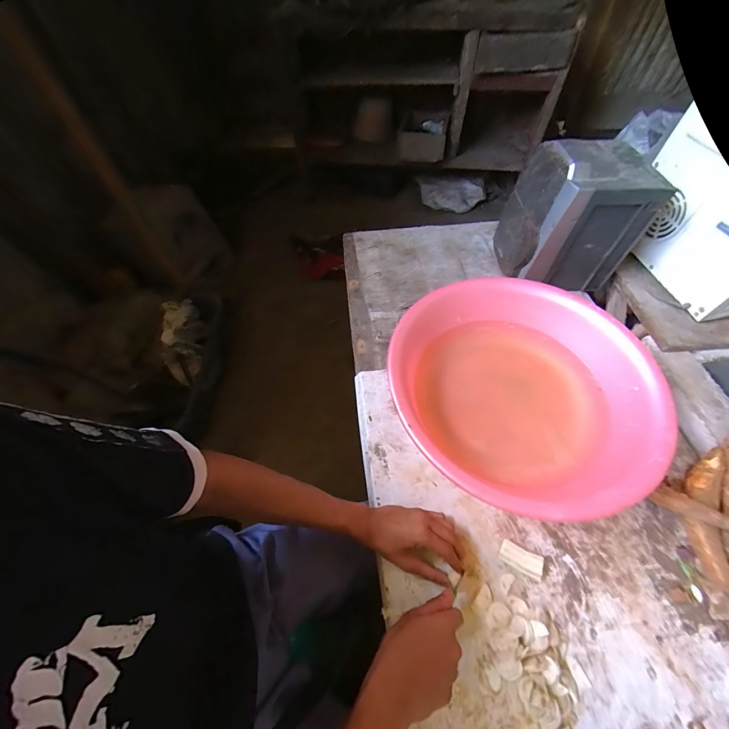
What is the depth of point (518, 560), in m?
0.454
